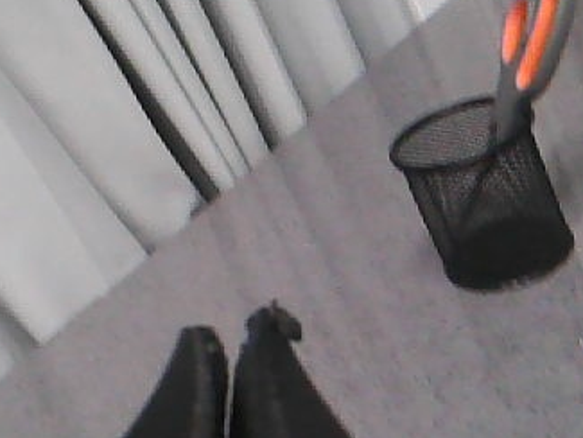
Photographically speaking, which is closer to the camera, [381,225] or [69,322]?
[381,225]

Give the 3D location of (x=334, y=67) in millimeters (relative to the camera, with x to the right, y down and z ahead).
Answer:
(50, -176, 1023)

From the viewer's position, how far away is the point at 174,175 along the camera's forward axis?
87.9 cm

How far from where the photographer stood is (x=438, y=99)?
860 mm

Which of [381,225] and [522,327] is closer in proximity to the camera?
[522,327]

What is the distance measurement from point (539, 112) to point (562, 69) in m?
0.082

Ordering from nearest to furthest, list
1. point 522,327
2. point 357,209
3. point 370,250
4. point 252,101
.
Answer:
point 522,327, point 370,250, point 357,209, point 252,101

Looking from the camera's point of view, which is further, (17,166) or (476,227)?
(17,166)

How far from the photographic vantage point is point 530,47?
0.527m

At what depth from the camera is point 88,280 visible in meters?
0.765

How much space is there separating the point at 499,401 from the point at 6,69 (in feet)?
1.613

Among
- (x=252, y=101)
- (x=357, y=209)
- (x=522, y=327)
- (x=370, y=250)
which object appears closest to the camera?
(x=522, y=327)

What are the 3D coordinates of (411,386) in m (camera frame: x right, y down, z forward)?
(0.068, 0.094, 0.521)

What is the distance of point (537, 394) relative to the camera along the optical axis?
47.9cm

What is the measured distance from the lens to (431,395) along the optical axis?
0.507 metres

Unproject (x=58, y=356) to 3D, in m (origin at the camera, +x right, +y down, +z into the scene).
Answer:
(-0.187, 0.109, 0.710)

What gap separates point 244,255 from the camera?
0.737 meters

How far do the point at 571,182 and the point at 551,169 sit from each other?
0.087 ft

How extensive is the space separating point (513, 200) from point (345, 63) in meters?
0.520

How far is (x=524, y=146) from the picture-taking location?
21.00 inches

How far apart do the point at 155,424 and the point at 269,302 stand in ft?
1.882

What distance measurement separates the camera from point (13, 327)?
0.742 metres

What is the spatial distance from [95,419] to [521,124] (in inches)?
13.47
